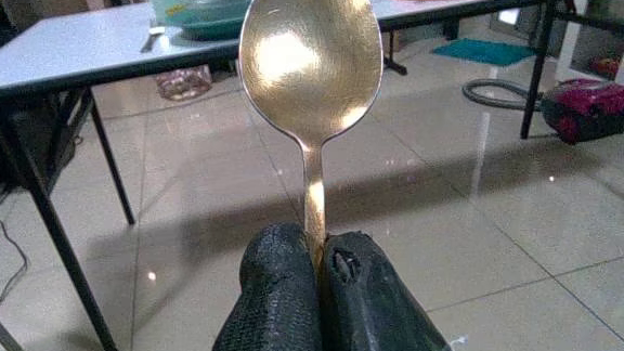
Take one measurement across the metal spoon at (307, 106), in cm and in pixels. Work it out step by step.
True size ~ 3.2 cm
Opposite edges: (268, 122), (380, 77)
Size in the image = sqrt((380 - 268)**2 + (122 - 77)**2) = 121 px
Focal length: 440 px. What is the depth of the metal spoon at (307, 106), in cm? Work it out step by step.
Distance from the camera = focal length * true size / size in the image = 440 * 3.2 / 121 = 11.6 cm
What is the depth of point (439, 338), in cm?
6.5
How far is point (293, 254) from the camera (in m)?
0.08
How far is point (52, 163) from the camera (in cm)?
83.9
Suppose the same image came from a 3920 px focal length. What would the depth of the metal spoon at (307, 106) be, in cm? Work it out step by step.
Distance from the camera = focal length * true size / size in the image = 3920 * 3.2 / 121 = 103.7 cm
